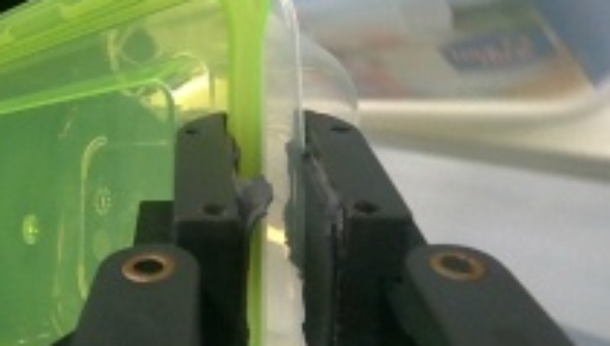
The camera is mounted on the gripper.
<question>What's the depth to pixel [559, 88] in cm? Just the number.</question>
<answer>18.7</answer>
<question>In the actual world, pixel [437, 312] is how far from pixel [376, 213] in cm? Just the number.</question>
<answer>1.6</answer>
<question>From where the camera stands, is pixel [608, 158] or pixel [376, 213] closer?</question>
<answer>pixel [376, 213]</answer>
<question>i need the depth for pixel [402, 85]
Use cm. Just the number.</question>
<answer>21.9</answer>
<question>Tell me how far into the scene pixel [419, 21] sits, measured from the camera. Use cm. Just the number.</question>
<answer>17.2</answer>
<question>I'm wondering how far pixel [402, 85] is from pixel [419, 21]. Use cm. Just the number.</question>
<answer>4.8</answer>
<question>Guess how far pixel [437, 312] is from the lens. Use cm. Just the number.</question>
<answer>6.7</answer>
